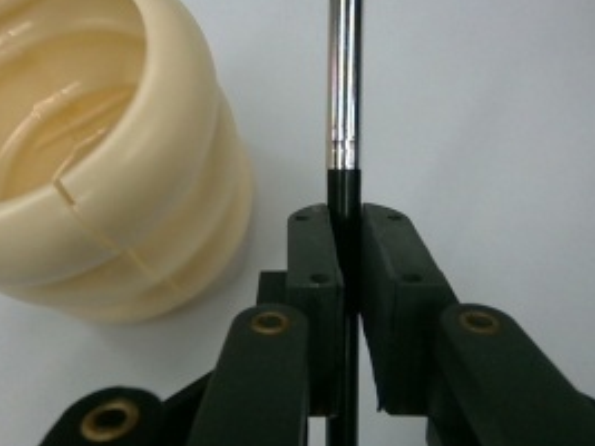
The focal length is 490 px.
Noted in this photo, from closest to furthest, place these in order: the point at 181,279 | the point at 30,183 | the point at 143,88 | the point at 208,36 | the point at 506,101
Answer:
the point at 143,88, the point at 181,279, the point at 30,183, the point at 506,101, the point at 208,36

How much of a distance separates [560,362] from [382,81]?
143mm

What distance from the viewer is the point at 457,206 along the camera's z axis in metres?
0.206

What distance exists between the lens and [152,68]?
0.120 metres

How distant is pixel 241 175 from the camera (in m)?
0.190

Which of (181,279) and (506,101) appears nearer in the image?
(181,279)

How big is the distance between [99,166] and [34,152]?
105 millimetres

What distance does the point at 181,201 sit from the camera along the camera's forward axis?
0.447 ft

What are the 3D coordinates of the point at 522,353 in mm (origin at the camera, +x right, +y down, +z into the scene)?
(30, 17, 63)

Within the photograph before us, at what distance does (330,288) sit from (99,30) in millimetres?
141

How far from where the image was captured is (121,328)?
20.1 cm

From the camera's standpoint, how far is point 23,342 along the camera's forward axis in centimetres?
20.2

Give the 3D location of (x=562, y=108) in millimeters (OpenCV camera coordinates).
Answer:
(122, -53, 218)

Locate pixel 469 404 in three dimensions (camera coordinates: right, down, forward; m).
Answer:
(0.022, 0.023, 0.061)

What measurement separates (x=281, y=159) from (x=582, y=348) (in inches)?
5.69

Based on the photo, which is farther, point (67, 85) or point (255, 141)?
point (255, 141)

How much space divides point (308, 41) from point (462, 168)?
100 millimetres

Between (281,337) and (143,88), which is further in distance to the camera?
(143,88)

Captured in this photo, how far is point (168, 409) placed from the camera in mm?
64

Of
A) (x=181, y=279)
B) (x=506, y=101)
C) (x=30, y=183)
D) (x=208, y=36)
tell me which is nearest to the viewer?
(x=181, y=279)

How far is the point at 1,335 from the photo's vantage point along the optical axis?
0.204 m

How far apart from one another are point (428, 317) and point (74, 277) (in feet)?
0.343

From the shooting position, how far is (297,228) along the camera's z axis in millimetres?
95
